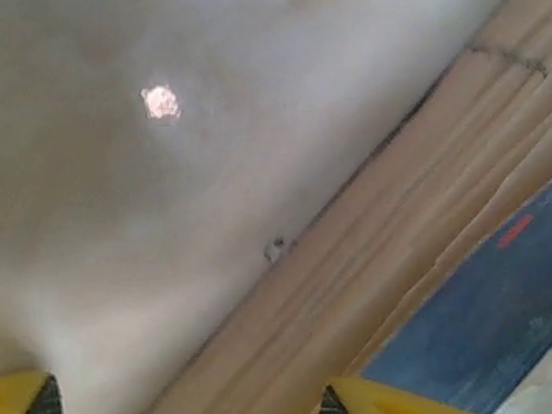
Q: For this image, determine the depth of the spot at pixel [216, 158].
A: I'd estimate 9.0 cm.
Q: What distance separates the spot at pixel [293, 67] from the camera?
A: Around 9.0 cm.
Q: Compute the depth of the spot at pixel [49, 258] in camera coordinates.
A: Looks like 8.0 cm.
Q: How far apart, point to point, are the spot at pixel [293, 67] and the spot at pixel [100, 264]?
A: It's about 4.0 cm.
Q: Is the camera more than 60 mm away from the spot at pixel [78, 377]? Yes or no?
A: Yes
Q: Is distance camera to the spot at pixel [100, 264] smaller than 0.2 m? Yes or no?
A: Yes
